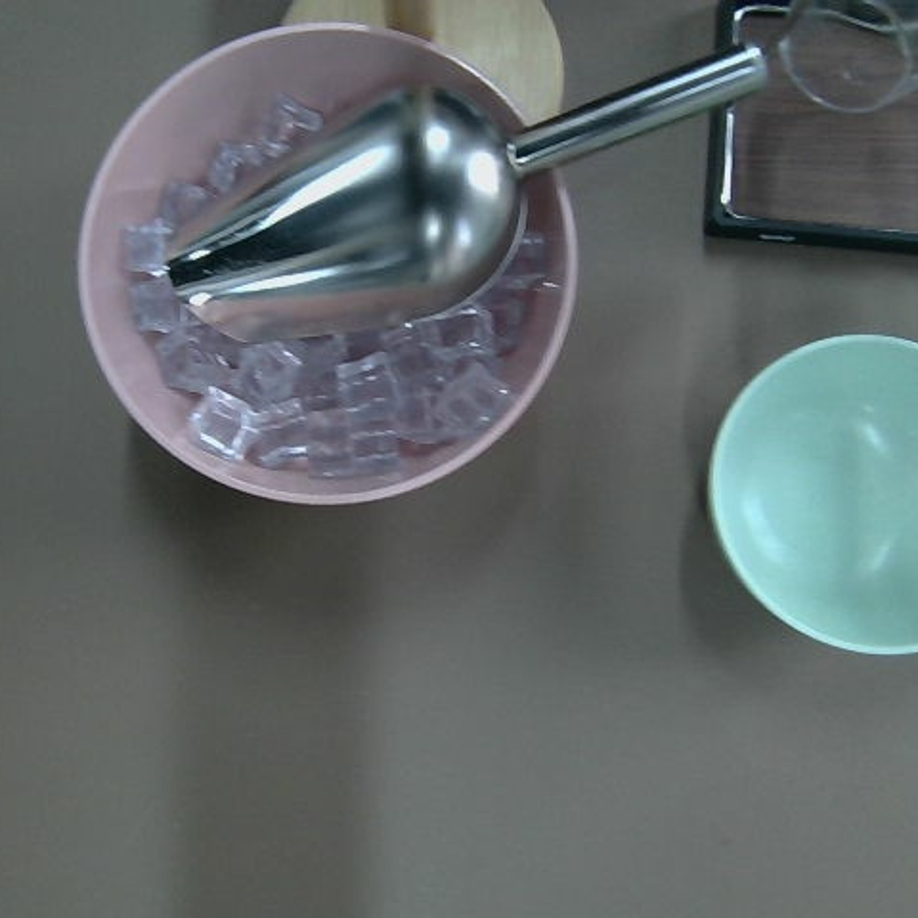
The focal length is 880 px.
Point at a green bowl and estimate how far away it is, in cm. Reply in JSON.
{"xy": [853, 458], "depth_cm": 41.8}
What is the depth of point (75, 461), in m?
0.444
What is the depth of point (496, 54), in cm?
44.9
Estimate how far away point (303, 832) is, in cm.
41.5
